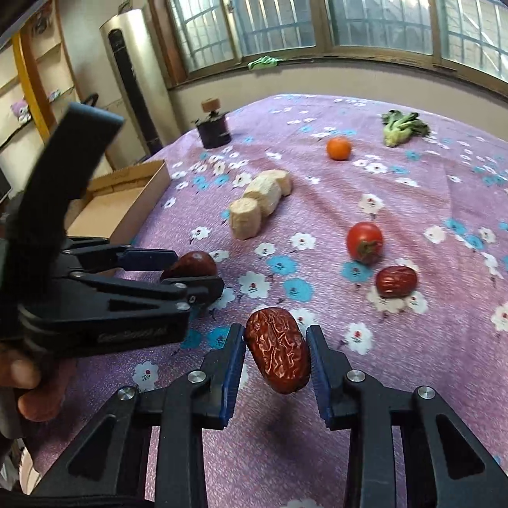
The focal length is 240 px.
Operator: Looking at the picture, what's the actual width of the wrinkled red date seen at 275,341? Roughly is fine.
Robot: Roughly 1 inch.
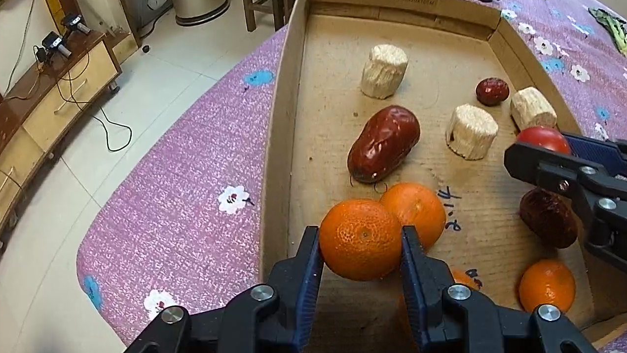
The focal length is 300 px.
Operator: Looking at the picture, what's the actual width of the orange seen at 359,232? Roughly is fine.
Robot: Roughly 1 inch.
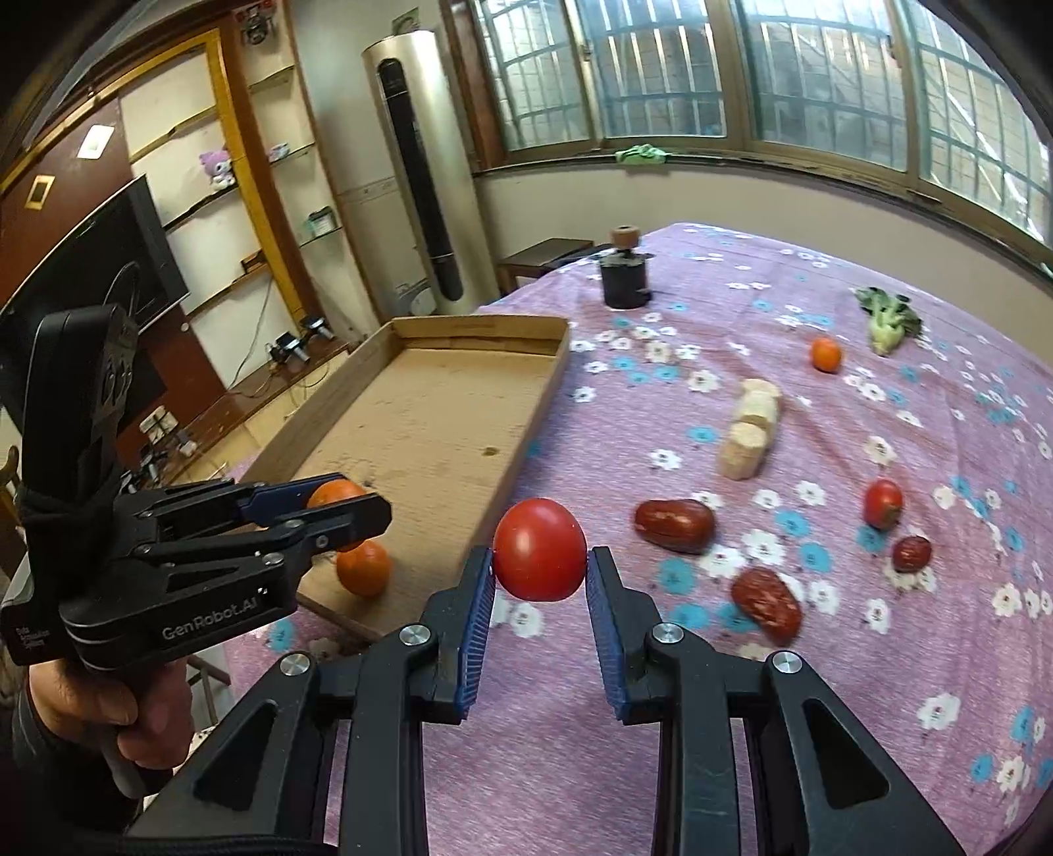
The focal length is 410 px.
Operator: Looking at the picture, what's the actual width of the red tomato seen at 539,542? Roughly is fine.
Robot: Roughly 1 inch.
